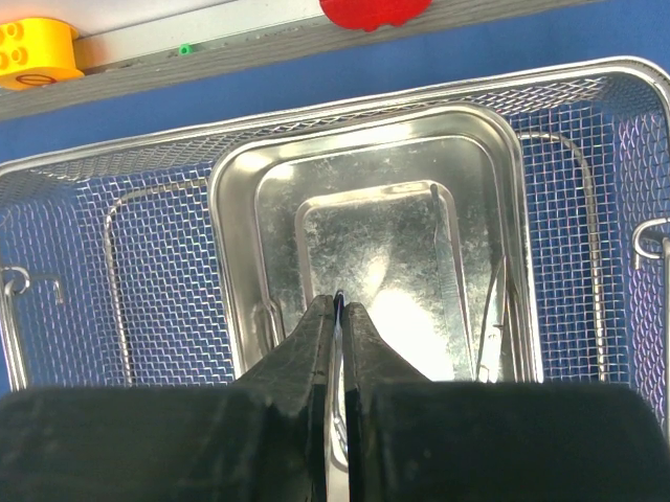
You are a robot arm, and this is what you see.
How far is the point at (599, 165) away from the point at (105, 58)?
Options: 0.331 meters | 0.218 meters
0.331 meters
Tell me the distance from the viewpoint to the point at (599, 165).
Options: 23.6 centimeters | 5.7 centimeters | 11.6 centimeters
23.6 centimeters
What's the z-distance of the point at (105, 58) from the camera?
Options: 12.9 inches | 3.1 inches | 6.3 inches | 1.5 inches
12.9 inches
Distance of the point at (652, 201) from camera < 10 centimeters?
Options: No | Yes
No
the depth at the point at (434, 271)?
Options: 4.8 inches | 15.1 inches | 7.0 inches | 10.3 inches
10.3 inches
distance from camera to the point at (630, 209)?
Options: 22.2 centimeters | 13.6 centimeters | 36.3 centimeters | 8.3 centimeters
22.2 centimeters
